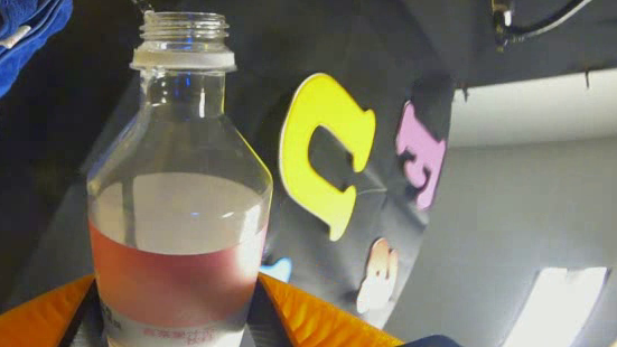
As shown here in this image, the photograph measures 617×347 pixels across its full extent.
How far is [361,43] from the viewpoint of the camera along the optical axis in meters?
0.72

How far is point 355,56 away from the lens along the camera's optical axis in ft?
2.36

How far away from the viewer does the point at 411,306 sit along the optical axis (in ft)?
5.00

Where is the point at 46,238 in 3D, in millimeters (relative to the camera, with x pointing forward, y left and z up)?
(376, 331, -114)

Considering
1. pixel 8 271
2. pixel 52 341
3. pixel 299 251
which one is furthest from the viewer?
pixel 299 251

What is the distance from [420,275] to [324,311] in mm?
1659

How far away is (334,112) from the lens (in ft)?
2.40

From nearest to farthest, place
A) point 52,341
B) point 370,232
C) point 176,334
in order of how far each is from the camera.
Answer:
1. point 52,341
2. point 176,334
3. point 370,232

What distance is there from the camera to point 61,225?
1.286 ft

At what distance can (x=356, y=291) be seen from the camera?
0.99 meters

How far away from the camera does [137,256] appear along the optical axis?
0.09 metres

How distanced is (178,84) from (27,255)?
1.466 ft

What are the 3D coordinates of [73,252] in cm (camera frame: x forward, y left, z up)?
(40.5, 30.6, -13.6)

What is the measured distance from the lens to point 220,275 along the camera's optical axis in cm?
9.9

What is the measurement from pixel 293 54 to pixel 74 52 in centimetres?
37.1

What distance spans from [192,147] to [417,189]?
1.15 meters

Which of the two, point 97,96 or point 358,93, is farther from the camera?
point 358,93

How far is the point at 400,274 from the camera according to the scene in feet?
3.99

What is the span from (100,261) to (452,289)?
66.68 inches

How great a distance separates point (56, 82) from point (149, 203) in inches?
17.55

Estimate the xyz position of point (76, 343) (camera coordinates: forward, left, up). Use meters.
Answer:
(0.083, 0.063, -0.064)

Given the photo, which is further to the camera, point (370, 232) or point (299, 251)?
point (370, 232)

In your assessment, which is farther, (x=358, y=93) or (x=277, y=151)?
(x=358, y=93)
